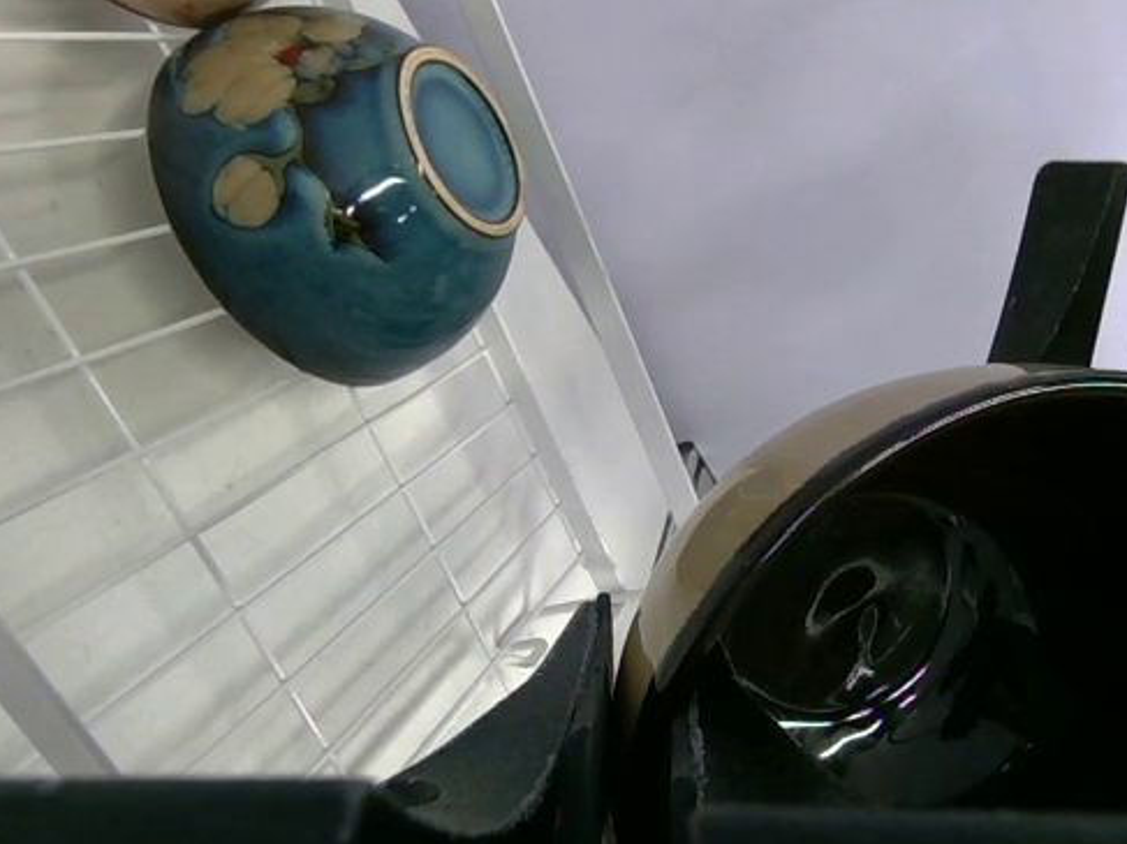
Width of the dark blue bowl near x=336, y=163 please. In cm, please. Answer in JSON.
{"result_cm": 11.0}
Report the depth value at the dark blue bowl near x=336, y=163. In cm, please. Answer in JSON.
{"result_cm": 25.5}
